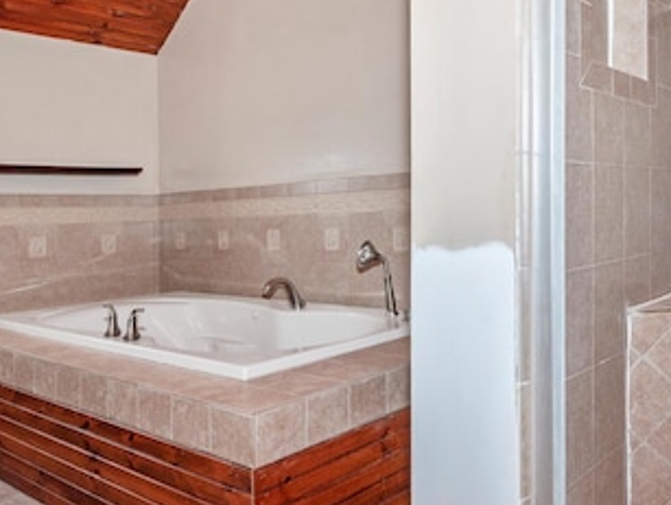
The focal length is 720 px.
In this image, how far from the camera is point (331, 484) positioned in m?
2.14

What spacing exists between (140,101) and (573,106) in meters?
3.32

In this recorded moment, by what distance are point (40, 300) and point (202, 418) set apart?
237cm

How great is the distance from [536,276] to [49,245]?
3372 mm

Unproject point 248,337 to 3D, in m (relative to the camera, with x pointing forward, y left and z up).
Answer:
(3.71, 0.44, -0.42)

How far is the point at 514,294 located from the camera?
4.31 ft

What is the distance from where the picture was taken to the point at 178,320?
392 centimetres

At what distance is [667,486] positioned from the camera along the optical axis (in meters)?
2.11

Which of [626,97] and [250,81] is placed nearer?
[626,97]

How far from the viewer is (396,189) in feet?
10.6

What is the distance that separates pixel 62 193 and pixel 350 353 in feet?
7.67

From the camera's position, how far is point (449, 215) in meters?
1.39

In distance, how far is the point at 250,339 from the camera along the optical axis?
369 centimetres

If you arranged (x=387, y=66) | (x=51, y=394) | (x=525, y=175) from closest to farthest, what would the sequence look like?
(x=525, y=175) < (x=51, y=394) < (x=387, y=66)

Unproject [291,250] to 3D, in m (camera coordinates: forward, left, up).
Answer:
(3.74, 0.22, 0.02)

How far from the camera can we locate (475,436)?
1391mm

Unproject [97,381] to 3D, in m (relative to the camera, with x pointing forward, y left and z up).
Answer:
(2.42, 0.78, -0.42)

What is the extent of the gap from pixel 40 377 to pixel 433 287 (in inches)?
71.9

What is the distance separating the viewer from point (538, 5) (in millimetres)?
1300

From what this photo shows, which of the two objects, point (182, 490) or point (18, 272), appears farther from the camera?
point (18, 272)

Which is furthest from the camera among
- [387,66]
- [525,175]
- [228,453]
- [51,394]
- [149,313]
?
[149,313]

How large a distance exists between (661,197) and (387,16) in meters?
1.55
